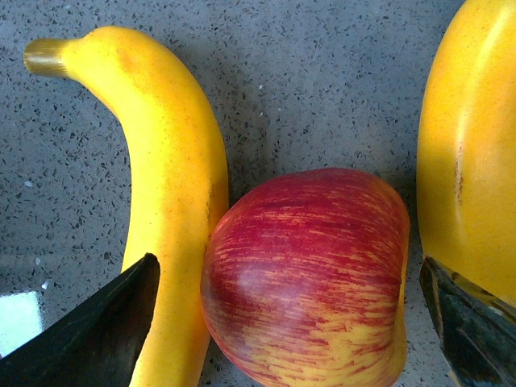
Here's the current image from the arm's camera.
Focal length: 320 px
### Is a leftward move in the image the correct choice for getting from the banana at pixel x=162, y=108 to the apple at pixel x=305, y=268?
no

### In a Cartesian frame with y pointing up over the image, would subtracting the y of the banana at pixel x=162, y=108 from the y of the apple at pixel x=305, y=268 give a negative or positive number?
negative

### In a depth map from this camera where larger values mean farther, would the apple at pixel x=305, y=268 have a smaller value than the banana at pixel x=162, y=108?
yes

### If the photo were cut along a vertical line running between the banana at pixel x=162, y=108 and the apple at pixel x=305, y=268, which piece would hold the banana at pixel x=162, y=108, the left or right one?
left

